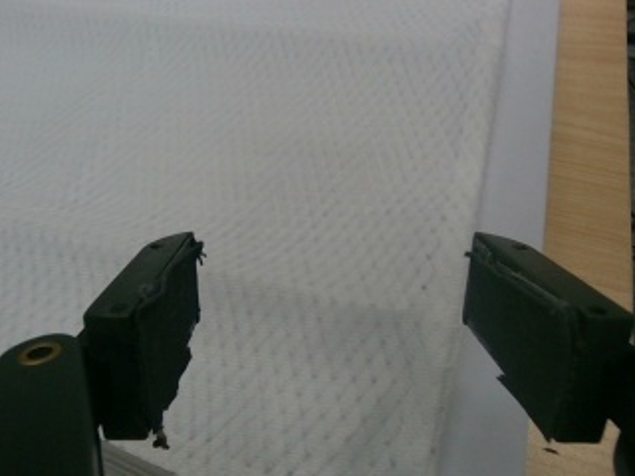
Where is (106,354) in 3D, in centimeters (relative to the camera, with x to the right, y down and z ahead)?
(-3.5, 1.9, 6.9)

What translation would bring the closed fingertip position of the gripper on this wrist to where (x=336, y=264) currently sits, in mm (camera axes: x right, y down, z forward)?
(5, 3, 74)

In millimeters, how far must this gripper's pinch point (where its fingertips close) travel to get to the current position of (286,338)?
70

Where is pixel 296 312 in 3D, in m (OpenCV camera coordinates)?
(-0.009, 0.031, 0.178)

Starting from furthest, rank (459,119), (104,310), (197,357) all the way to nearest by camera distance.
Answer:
(459,119), (197,357), (104,310)

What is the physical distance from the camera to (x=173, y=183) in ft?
0.694

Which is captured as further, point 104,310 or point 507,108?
point 507,108

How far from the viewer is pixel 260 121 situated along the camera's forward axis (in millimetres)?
225

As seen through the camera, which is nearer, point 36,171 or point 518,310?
point 518,310

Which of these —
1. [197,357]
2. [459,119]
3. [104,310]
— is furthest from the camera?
[459,119]

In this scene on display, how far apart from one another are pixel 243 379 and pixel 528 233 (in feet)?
0.435

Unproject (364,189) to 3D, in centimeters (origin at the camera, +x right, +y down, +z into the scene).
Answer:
(2.1, -2.3, 20.3)

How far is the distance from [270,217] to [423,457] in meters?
0.114

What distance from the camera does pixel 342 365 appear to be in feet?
0.544

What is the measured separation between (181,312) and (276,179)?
129 mm

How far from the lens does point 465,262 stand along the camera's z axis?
0.599 ft

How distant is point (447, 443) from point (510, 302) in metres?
0.087

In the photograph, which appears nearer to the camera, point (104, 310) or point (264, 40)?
point (104, 310)

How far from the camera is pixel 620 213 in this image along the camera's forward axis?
0.664 feet

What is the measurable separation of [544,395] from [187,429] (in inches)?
5.05

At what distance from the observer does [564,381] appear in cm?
7.2

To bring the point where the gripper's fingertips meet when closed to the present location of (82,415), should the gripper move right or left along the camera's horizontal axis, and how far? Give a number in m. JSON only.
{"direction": "left", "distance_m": 0.033}

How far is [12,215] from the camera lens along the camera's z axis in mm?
210

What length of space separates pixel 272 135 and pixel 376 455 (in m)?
0.152

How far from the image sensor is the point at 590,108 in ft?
0.756

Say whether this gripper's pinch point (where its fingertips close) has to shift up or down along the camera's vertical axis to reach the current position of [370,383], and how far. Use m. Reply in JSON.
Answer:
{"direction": "down", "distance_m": 0.046}

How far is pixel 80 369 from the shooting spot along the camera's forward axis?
0.062 m
